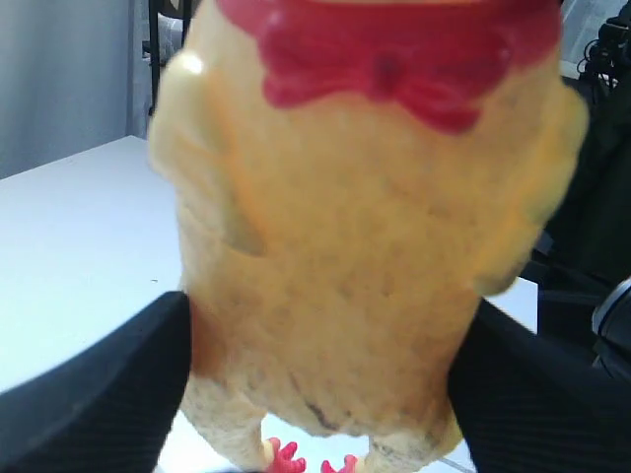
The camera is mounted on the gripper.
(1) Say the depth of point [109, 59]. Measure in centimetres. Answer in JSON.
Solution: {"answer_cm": 90.4}
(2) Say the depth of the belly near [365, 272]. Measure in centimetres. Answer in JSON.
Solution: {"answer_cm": 8.3}
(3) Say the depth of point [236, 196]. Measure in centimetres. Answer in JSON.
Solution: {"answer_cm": 8.1}
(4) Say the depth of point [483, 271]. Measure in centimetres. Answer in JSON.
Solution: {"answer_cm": 8.4}
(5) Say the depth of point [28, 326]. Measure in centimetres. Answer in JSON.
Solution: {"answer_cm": 42.6}
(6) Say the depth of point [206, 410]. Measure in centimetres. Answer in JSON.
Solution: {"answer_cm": 11.2}
